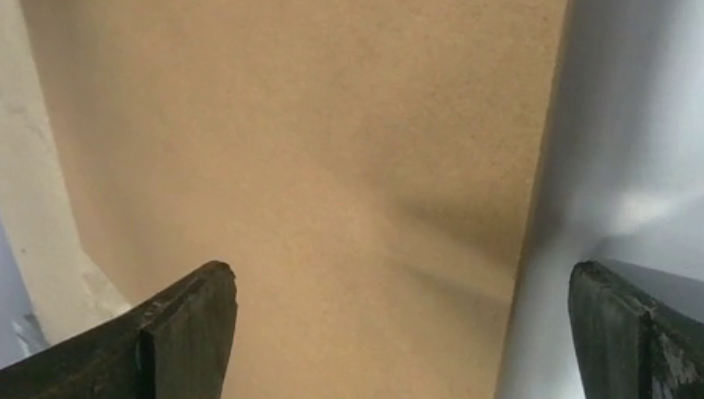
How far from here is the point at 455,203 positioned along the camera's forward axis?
17.0cm

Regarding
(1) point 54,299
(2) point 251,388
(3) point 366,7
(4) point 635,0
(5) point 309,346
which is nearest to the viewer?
(4) point 635,0

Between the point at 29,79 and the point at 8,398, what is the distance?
1.125 feet

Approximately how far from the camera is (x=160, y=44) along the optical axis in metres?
0.25

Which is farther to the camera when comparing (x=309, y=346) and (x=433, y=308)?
(x=309, y=346)

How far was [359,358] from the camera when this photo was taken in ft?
0.77

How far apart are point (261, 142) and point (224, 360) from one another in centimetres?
9.8

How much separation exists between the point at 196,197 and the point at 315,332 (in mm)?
76

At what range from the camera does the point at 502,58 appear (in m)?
0.14

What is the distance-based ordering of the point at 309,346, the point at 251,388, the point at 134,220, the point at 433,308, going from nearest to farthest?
1. the point at 433,308
2. the point at 309,346
3. the point at 251,388
4. the point at 134,220

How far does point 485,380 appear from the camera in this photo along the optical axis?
18.7 centimetres

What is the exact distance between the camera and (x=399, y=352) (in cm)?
21.5

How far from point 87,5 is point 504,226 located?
0.21 m

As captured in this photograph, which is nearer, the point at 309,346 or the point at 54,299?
the point at 309,346

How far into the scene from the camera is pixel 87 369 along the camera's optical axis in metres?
0.09

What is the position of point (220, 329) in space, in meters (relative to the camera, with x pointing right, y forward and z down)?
(-0.026, 0.140, 0.026)

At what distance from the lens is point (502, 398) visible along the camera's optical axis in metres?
0.19

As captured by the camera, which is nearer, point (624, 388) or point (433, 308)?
point (624, 388)

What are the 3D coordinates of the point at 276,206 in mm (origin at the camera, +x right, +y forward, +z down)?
(-25, 236, 2)

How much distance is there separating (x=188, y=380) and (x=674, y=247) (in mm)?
99

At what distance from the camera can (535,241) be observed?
6.33 inches

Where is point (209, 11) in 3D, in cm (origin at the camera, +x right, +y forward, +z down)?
(-4.5, 22.1, -5.9)

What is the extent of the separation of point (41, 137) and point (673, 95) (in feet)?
1.21
